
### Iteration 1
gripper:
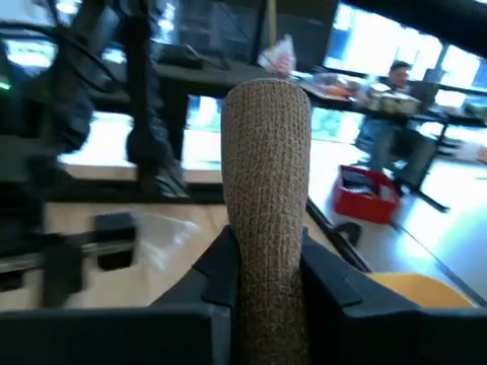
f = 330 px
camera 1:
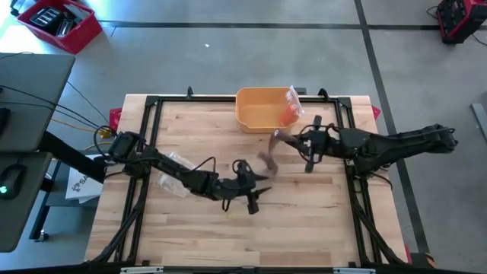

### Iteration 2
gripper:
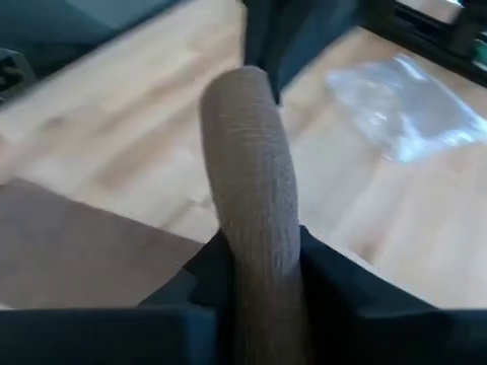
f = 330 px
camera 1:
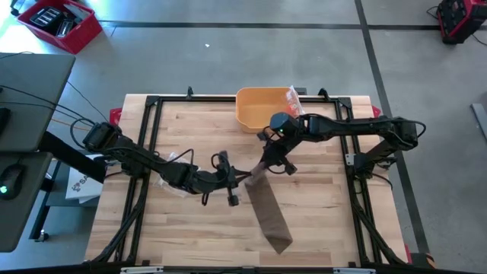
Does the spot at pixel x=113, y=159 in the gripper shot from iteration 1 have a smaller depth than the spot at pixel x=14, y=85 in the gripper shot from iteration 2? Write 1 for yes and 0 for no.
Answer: 0
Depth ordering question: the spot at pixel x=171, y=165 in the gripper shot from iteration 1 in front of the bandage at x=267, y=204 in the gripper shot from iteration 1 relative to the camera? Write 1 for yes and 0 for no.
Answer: 0
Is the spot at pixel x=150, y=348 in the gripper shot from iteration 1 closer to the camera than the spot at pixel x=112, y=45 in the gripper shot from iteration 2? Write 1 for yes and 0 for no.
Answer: 1
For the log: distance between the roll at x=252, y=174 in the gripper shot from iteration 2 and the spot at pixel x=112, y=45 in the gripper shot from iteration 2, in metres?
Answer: 0.426
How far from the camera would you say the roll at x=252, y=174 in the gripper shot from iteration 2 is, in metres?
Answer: 0.085
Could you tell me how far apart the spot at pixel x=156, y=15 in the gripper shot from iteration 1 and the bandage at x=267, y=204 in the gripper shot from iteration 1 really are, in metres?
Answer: 0.486
